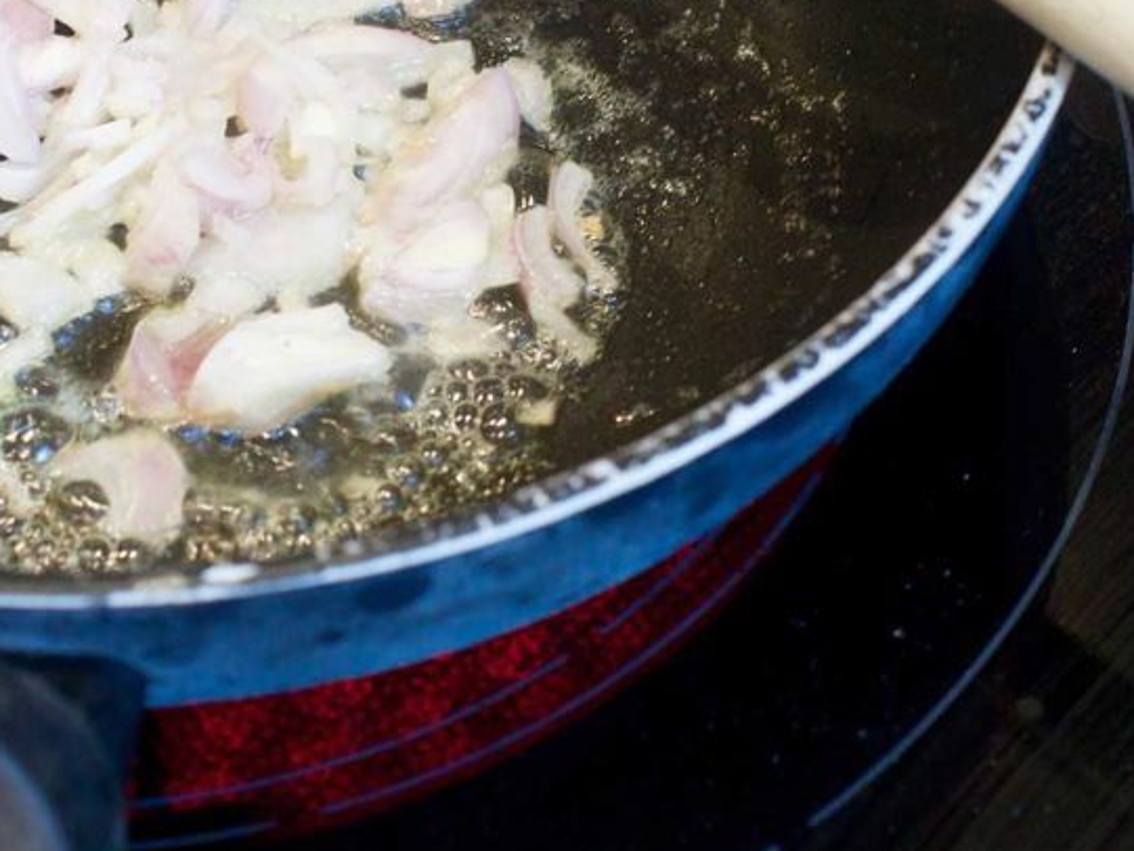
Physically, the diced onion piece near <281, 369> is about 2.6 cm in length.
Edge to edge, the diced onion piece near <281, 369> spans 1.4 cm.
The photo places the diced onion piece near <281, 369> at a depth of 38.6 cm.
